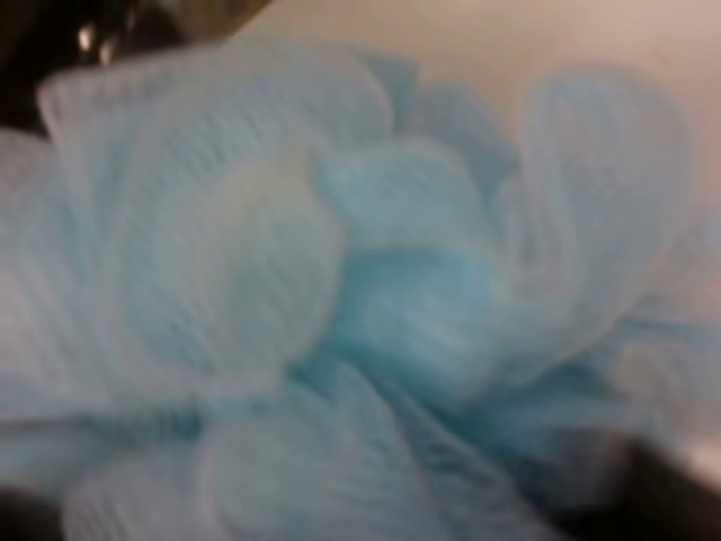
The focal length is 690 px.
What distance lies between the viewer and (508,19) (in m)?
0.432

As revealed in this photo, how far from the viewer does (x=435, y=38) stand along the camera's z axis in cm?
45.6

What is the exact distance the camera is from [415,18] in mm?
472

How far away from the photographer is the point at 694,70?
0.360 meters

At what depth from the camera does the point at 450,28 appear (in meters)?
0.454

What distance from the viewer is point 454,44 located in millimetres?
447

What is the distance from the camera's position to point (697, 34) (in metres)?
0.367

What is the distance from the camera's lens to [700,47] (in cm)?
36.3
